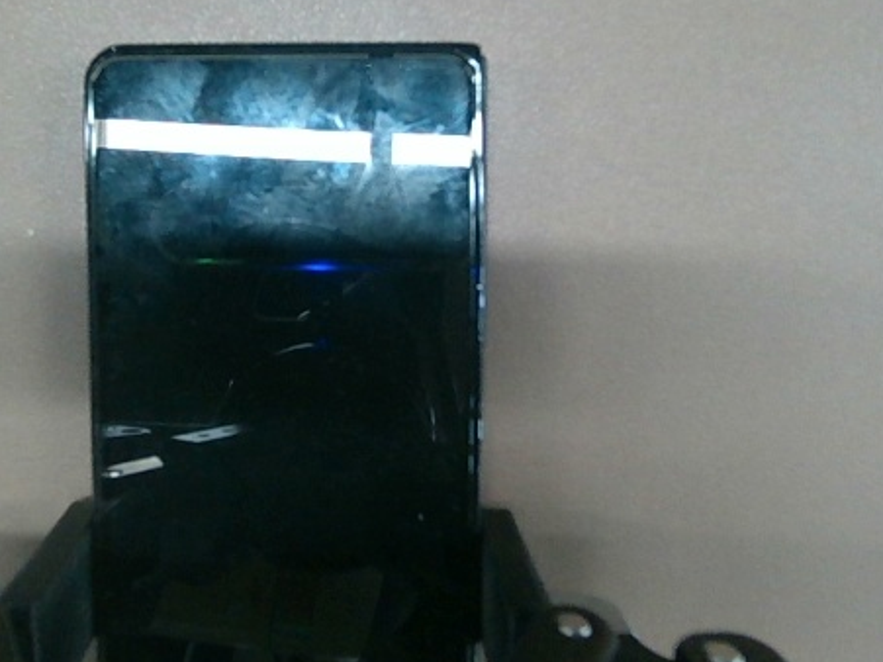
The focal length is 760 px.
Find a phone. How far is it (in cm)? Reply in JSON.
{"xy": [284, 194], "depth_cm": 12.9}
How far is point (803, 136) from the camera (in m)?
0.143
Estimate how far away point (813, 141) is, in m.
0.143
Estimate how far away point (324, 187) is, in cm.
12.9
